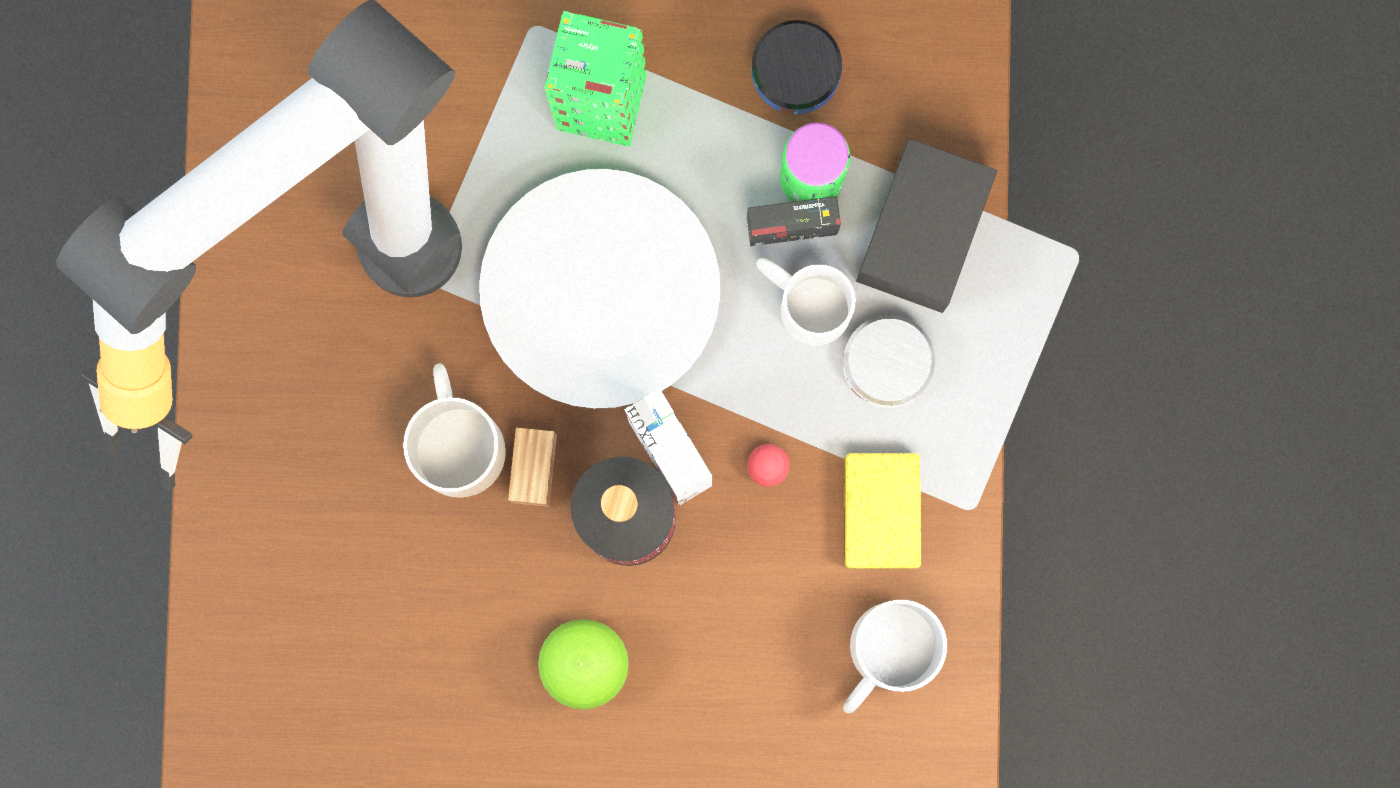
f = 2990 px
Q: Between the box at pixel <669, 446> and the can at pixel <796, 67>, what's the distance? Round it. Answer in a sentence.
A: That's roughly 0.4 metres.
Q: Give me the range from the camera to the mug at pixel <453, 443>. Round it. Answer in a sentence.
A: The camera is 2.8 metres from the mug at pixel <453, 443>.
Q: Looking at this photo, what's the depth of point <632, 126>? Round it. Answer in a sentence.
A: It's 2.8 metres away.
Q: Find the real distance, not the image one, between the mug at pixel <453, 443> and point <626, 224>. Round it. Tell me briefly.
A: roughly 0.3 metres
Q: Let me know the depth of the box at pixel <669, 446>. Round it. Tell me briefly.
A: Roughly 2.6 metres.
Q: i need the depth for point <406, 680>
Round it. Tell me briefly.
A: Roughly 2.8 metres from the viewpoint.
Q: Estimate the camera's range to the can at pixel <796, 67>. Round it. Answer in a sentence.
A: It's about 2.8 metres away.
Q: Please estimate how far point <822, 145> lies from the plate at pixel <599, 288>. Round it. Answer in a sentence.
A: I get 0.3 metres.
